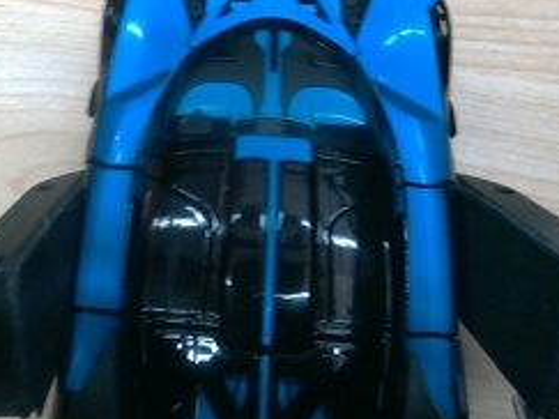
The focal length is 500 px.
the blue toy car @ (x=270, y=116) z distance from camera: 3 inches
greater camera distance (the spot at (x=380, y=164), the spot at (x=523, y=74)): the spot at (x=523, y=74)
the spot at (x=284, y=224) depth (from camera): 3 inches
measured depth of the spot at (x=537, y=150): 5 inches
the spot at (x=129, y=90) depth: 3 inches
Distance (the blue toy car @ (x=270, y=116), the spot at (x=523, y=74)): 3 inches
